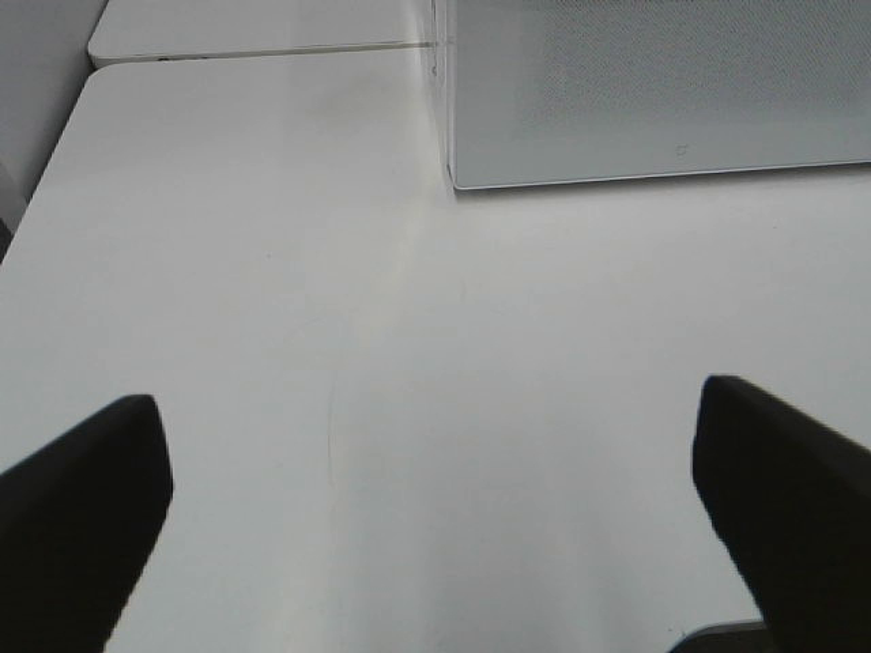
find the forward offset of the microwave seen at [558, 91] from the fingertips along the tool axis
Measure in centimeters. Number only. 39.0
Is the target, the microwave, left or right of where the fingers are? right
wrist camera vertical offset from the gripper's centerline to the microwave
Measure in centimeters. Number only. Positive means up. 3.9
